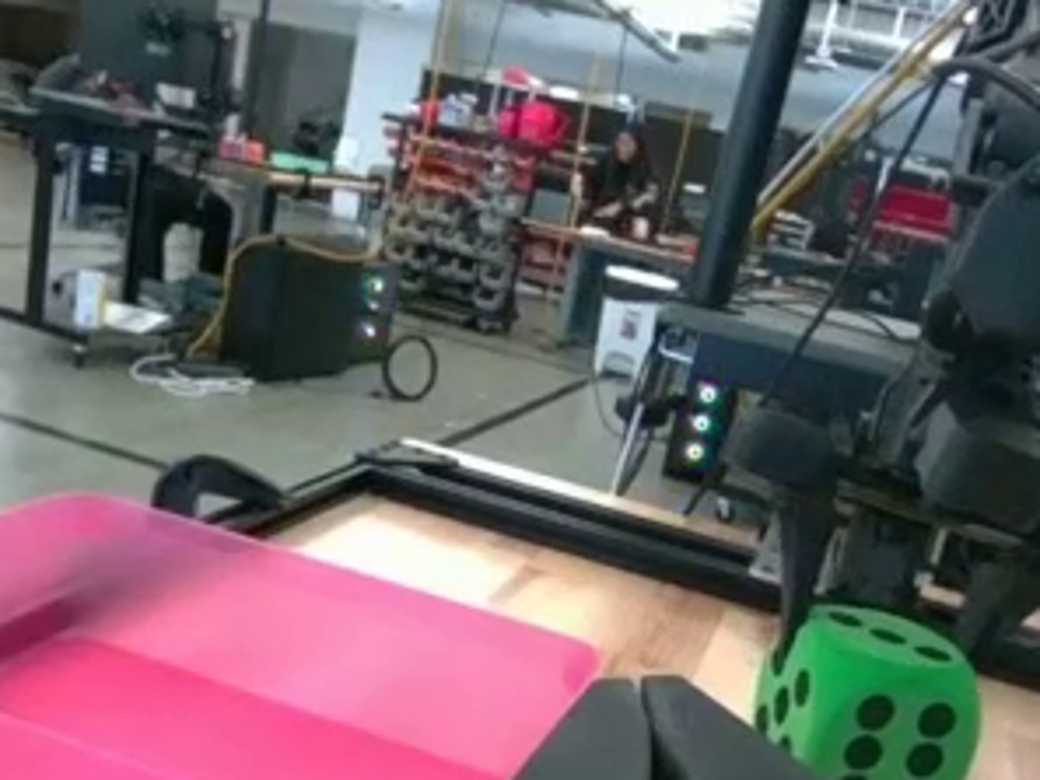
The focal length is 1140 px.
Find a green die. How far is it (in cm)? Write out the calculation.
Position in the image: (866, 704)
Edge pixels: (794, 641), (968, 771)
Size in the image = √((968 - 794)² + (771 - 641)²) = 217 px
Real size ≈ 9.0 cm
Depth = focal length × real size / size in the image = 1140 × 9.0 / 217 = 47.3 cm
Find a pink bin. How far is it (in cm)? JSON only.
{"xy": [166, 725], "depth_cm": 46.2}
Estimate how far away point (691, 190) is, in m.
4.888
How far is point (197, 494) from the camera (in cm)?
69.1
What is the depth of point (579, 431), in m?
4.205
